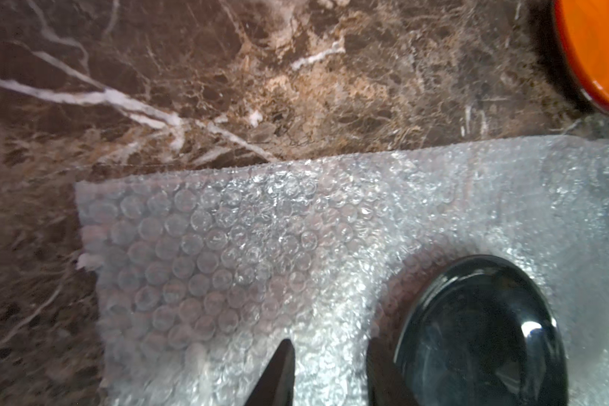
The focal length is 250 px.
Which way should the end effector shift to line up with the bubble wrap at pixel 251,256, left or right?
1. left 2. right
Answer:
1
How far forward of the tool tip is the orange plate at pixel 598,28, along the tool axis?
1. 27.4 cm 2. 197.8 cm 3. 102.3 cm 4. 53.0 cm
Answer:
1
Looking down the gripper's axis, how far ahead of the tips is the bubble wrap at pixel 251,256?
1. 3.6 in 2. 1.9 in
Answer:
2
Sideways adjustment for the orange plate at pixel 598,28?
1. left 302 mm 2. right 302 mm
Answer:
2
